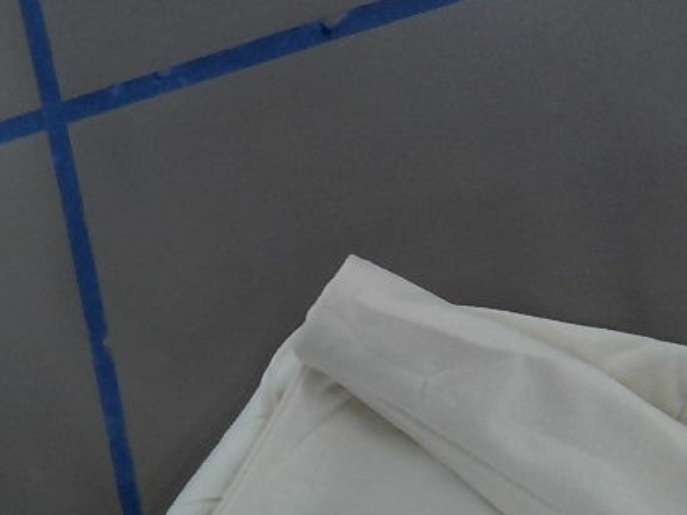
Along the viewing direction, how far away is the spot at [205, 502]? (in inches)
11.7 in
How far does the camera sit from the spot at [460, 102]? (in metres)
0.297 m
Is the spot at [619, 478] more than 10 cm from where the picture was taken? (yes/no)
Yes
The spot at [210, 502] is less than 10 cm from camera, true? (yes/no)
No
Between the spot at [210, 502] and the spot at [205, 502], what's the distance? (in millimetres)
2 mm
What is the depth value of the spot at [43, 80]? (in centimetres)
33.9 cm
